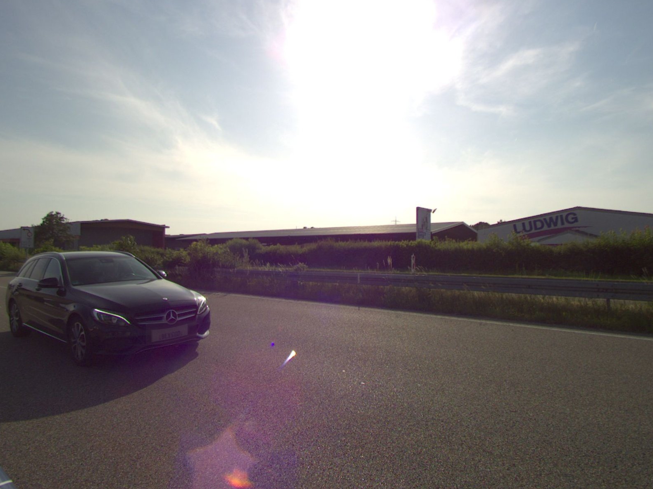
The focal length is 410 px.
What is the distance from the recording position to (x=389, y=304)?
1019 centimetres

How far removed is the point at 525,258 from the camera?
29564 millimetres

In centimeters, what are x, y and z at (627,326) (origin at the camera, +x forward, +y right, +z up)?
(748, 515, -138)

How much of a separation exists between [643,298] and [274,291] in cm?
883

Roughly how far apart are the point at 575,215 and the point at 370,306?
144ft

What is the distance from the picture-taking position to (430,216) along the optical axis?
155ft

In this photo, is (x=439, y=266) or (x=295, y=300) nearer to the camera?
(x=295, y=300)

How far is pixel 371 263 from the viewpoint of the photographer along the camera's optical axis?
120ft

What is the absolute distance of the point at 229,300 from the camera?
11538mm

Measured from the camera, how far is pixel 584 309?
8506mm

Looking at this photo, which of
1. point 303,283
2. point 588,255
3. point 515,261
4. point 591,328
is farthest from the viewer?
point 515,261

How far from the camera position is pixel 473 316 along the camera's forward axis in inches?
350

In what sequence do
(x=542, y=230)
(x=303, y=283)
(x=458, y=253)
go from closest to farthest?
1. (x=303, y=283)
2. (x=458, y=253)
3. (x=542, y=230)

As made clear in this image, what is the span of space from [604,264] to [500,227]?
24222 mm

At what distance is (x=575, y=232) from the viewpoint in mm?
41341

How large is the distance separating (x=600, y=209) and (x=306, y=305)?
44656 millimetres

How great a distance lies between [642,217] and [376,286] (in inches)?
1684

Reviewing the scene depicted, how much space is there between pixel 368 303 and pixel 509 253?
2303 centimetres

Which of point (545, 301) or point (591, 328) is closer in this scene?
point (591, 328)

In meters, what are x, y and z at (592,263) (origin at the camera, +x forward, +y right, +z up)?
(26.90, 16.46, -1.18)

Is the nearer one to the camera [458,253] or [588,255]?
[588,255]

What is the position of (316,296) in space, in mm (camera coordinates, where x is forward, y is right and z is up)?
(11882, -310, -1459)

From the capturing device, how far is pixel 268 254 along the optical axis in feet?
148
